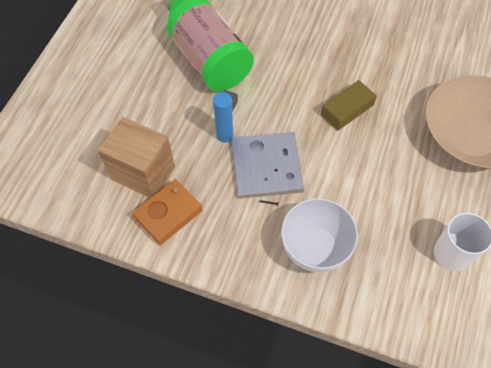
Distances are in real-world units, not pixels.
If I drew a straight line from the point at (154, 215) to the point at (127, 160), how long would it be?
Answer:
Roughly 7.3 cm.
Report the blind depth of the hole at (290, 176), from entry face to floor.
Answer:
Roughly 0.6 cm.
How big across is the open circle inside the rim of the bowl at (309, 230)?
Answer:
Roughly 7.9 cm.
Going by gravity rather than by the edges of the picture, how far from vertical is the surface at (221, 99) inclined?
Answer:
Roughly 90°.
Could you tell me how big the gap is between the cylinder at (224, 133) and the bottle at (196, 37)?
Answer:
Roughly 4.9 cm.
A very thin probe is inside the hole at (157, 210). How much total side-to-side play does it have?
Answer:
Roughly 2.4 cm.
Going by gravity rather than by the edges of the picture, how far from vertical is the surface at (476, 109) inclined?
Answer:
Roughly 53°.
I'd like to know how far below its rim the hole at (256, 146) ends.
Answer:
Roughly 0.7 cm.
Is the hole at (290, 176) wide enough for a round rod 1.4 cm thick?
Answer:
No.
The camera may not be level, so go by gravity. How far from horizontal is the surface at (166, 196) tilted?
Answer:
Roughly 0°.
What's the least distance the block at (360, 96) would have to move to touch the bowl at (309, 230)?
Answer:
Roughly 12.2 cm.
